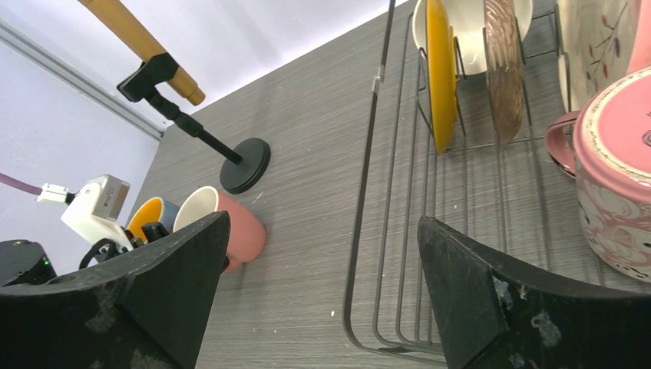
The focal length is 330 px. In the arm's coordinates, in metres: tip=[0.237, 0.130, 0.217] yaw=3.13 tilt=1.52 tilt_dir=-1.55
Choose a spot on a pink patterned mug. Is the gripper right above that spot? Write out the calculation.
Pink patterned mug: pixel (609, 154)
Spot straight below the gripper: (457, 321)
Offset right in the picture ≈ 0.123 m
Offset up in the picture ≈ 0.034 m
Picture right, in the arm's axes = (cos(yaw), sin(yaw)) = (cos(3.13), sin(3.13)) = (-1.000, 0.012)
Picture up, in the arm's axes = (-sin(yaw), cos(yaw)) = (-0.012, -1.000)
Move = offset right × picture right + offset up × picture up = 0.123 × (-1.000, 0.012) + 0.034 × (-0.012, -1.000) = (-0.123, -0.033) m
Goal = tip + move = (0.237, 0.130) + (-0.123, -0.033) = (0.114, 0.097) m
Distance to move = √((-0.123)² + (-0.033)²) = 0.127 m
Lined up (within 0.02 m)? 0.127 ≥ 0.02, so no
